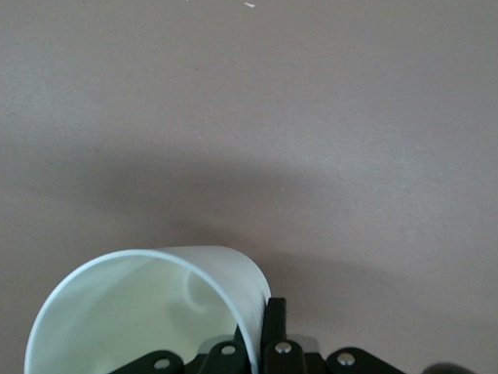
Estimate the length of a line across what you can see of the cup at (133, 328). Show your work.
Real size ≈ 7.3 cm
Edge pixels: (32, 329), (262, 327)
Size in pixels = sqrt((262 - 32)^2 + (329 - 327)^2) = 230 px
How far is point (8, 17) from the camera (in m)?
0.23
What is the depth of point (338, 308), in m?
0.23
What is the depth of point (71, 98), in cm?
23.0
